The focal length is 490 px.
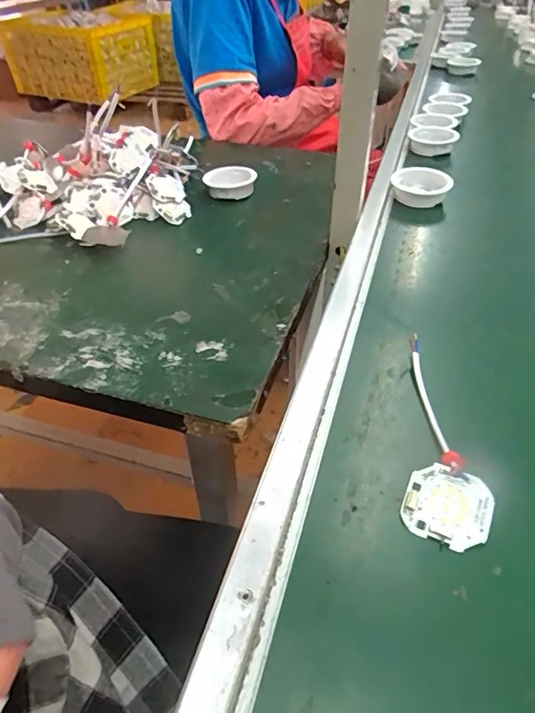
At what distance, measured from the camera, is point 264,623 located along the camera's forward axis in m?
0.244

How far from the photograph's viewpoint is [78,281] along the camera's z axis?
52.4 centimetres

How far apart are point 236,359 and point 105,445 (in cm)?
75.5

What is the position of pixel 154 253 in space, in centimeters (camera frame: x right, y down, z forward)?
(-13.5, -12.3, 58.6)

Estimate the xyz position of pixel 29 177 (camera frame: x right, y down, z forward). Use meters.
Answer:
(-0.303, -0.228, 0.622)

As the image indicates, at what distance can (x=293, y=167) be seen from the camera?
0.777 metres

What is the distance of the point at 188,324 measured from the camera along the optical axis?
1.526ft

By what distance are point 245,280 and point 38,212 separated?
29.3cm

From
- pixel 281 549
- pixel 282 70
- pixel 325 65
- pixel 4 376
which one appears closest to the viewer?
pixel 281 549

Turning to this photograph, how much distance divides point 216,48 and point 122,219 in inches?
16.59

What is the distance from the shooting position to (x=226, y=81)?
828mm

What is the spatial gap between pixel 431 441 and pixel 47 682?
29.9 cm

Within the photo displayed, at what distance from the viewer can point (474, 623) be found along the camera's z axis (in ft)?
2.114

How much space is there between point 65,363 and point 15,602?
10.14 inches

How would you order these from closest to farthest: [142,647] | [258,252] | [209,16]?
[142,647] → [258,252] → [209,16]

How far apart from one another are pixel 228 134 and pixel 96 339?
559 millimetres

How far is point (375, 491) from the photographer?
0.978ft

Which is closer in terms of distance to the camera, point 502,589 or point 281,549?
point 281,549

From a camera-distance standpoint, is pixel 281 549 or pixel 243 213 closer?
pixel 281 549

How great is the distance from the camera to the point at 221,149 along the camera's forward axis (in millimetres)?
826

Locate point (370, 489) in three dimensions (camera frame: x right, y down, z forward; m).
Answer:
(0.063, 0.081, 0.299)

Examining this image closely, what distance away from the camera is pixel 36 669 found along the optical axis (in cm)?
32.0

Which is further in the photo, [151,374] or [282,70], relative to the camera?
[282,70]
